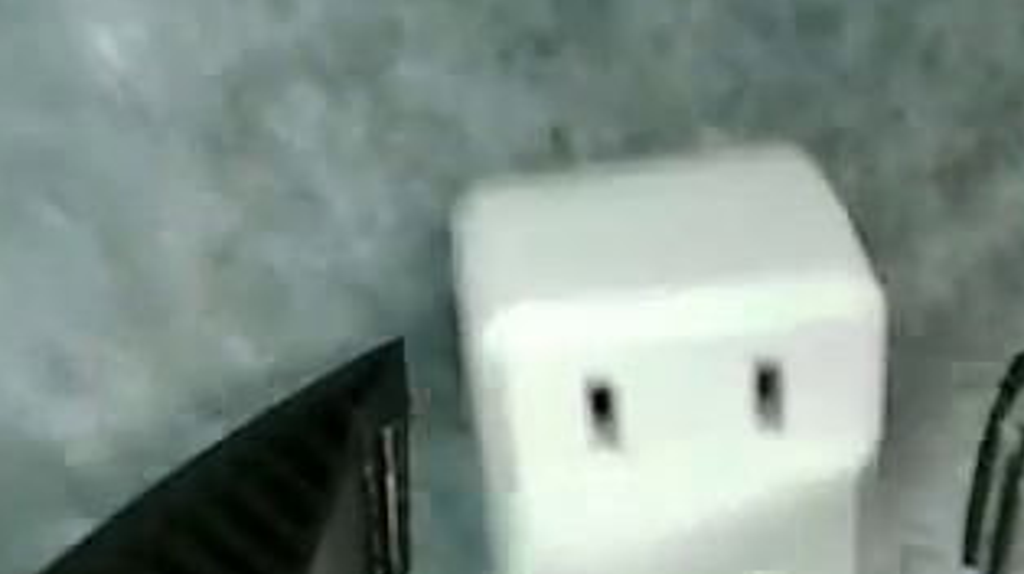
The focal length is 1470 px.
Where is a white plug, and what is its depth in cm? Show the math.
Location: (673, 317)
Edge pixels: (487, 483), (878, 432)
Size in the image = √((878 - 487)² + (483 - 432)²) = 394 px
Physical size ≈ 3.0 cm
Distance from the camera = focal length · physical size / size in the image = 1470 · 3.0 / 394 = 11.2 cm
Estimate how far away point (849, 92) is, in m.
0.115
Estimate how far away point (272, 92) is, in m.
0.108
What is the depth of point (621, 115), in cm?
11.3
